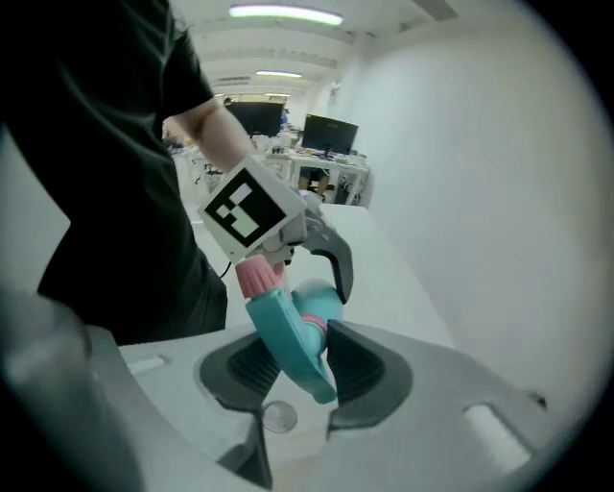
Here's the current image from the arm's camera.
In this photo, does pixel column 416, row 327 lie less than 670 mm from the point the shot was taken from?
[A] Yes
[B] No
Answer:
[A]
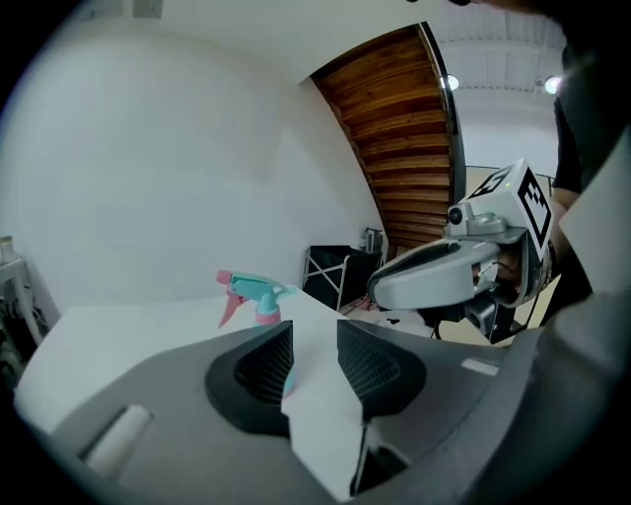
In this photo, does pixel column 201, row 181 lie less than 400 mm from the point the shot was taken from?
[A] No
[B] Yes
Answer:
[A]
